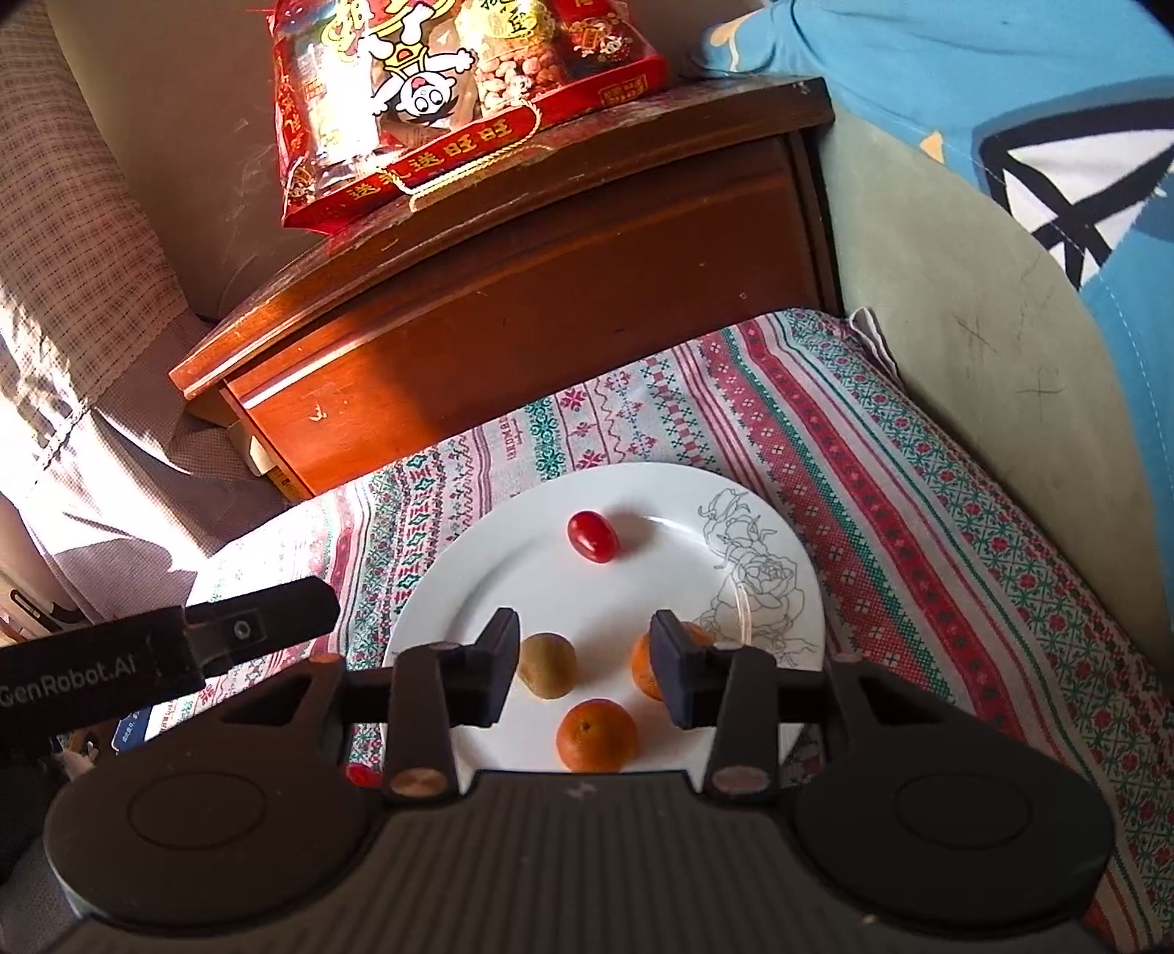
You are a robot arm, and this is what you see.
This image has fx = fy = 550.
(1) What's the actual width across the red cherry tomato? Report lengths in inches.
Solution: 0.8
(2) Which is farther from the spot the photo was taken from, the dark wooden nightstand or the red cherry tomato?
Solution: dark wooden nightstand
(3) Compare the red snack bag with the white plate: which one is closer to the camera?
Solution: white plate
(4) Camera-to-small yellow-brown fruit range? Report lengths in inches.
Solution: 8.3
